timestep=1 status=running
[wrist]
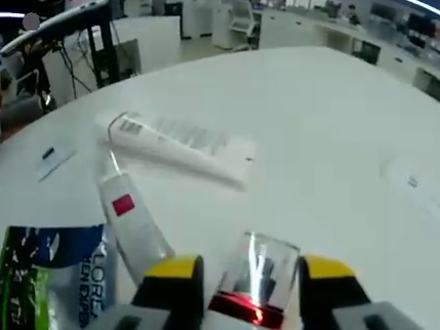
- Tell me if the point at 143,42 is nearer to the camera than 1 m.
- No
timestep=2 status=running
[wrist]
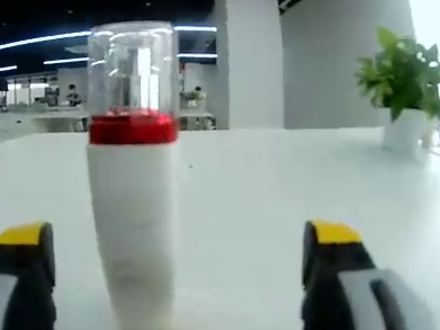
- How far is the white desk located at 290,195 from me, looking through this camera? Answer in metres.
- Seen from the camera, the white desk located at 290,195 lies at a depth of 0.343 m.
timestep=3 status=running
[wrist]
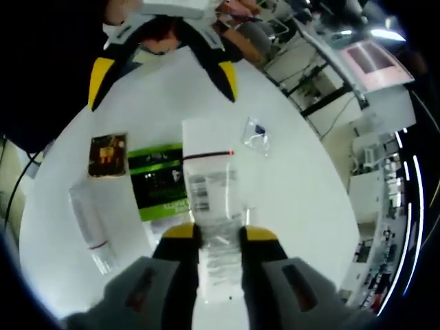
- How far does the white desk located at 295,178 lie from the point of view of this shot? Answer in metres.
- Looking through the camera, the white desk located at 295,178 is about 0.276 m away.
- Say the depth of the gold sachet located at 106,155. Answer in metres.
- The gold sachet located at 106,155 lies at roughly 0.158 m from the camera.
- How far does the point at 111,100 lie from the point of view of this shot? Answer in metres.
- Along the camera's viewing axis, the point at 111,100 is 0.175 m out.
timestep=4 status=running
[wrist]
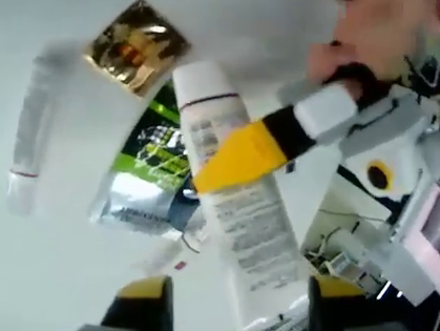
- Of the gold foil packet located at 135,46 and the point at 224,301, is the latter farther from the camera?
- Yes
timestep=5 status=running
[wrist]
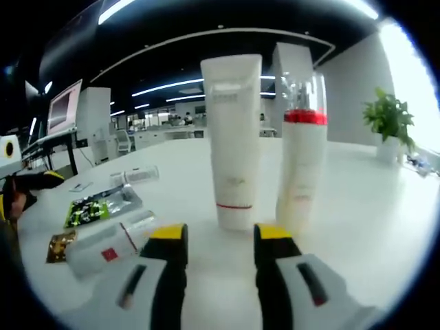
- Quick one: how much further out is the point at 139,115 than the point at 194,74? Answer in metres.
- The front-to-back separation from the point at 194,74 back to the point at 139,115 is 0.659 m.
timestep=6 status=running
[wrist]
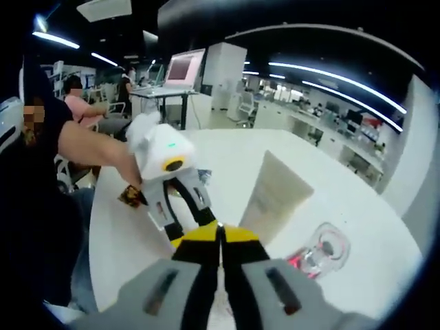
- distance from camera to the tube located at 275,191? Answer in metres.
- From the viewpoint of this photo, the tube located at 275,191 is 0.113 m away.
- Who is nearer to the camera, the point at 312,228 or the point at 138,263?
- Measured from the camera, the closer of the point at 312,228 and the point at 138,263 is the point at 138,263.
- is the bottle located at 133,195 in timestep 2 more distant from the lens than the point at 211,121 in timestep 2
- No
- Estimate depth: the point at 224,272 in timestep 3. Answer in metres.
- Seen from the camera, the point at 224,272 in timestep 3 lies at a depth of 0.102 m.
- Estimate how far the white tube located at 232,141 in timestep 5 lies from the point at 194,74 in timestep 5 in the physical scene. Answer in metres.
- As the crow flies, the point at 194,74 in timestep 5 to the white tube located at 232,141 in timestep 5 is 4.607 m.
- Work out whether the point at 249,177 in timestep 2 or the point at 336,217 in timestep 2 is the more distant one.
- Comparing how far the point at 249,177 in timestep 2 and the point at 336,217 in timestep 2 are from the camera, the farther is the point at 249,177 in timestep 2.
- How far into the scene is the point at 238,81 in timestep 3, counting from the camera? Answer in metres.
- The depth of the point at 238,81 in timestep 3 is 0.279 m.
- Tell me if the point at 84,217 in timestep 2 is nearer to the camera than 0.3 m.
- Yes
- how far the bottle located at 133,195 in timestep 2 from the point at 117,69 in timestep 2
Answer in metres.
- The real-world distance between the bottle located at 133,195 in timestep 2 and the point at 117,69 in timestep 2 is approximately 0.050 m.
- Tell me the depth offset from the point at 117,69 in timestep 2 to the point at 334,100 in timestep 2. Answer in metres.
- Relative to the point at 117,69 in timestep 2, the point at 334,100 in timestep 2 is further back by 2.544 m.
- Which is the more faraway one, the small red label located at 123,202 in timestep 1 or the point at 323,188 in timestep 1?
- Of the small red label located at 123,202 in timestep 1 and the point at 323,188 in timestep 1, the camera is farther from the point at 323,188 in timestep 1.
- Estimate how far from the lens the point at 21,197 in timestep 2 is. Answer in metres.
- The distance from the camera to the point at 21,197 in timestep 2 is 0.254 m.
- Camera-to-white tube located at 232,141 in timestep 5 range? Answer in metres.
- The camera sees the white tube located at 232,141 in timestep 5 at a depth of 0.127 m.
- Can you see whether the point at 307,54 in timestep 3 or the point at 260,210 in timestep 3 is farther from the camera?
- For the point at 307,54 in timestep 3 versus the point at 260,210 in timestep 3, the deeper object is the point at 307,54 in timestep 3.
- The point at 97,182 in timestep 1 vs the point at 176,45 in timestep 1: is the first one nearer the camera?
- Yes
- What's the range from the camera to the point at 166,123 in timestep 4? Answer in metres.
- The point at 166,123 in timestep 4 lies at roughly 0.190 m from the camera.
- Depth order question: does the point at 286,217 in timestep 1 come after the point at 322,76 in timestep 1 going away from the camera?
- No
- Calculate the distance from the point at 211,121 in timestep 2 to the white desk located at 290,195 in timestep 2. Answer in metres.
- The 3D distance between the point at 211,121 in timestep 2 and the white desk located at 290,195 in timestep 2 comes to 2.272 m.
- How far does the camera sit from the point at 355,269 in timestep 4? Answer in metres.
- The camera sees the point at 355,269 in timestep 4 at a depth of 2.517 m.
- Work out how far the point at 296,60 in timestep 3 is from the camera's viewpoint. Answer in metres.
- Along the camera's viewing axis, the point at 296,60 in timestep 3 is 1.117 m out.
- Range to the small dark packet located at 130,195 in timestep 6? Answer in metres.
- Seen from the camera, the small dark packet located at 130,195 in timestep 6 lies at a depth of 0.285 m.
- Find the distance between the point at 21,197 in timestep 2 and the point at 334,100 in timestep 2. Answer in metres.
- The actual distance between the point at 21,197 in timestep 2 and the point at 334,100 in timestep 2 is close to 3.038 m.
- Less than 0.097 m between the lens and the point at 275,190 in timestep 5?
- No
